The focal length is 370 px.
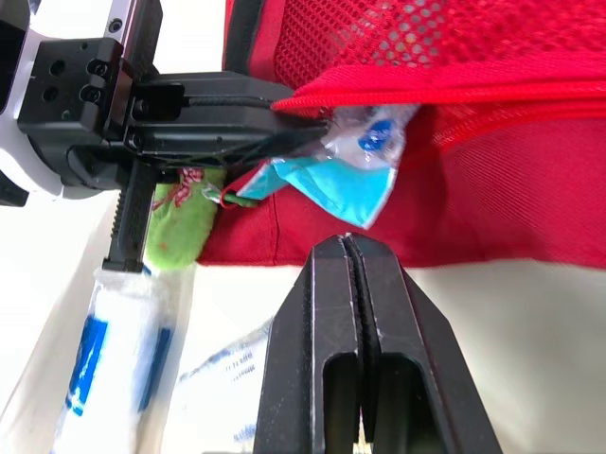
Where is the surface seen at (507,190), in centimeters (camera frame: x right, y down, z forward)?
(6.0, -1.1, 10.7)

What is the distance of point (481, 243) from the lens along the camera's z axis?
0.113 meters

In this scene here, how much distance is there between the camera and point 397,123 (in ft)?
0.373

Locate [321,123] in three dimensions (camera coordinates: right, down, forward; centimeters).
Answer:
(0.6, -3.7, 13.0)

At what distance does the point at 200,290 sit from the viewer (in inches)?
7.22

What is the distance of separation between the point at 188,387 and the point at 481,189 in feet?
0.458

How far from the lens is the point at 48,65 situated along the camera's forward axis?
0.397 ft

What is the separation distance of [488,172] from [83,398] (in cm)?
19.3

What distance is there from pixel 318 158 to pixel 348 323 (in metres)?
0.078

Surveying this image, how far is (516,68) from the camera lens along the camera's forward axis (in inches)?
3.81

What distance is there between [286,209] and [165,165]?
2.10 inches

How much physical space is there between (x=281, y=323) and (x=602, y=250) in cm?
8.7

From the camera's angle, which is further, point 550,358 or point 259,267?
point 259,267

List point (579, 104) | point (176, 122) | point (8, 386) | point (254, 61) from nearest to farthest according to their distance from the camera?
point (579, 104) < point (176, 122) < point (254, 61) < point (8, 386)

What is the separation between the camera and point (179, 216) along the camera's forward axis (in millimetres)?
170

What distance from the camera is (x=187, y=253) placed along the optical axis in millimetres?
174

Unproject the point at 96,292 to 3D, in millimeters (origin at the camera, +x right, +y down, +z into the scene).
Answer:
(-104, 32, 181)

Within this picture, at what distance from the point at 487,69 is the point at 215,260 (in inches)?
5.34

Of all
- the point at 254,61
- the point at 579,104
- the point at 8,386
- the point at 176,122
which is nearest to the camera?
the point at 579,104

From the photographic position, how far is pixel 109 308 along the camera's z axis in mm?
175

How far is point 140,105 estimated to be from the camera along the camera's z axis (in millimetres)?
131

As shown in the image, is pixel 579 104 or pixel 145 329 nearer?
pixel 579 104
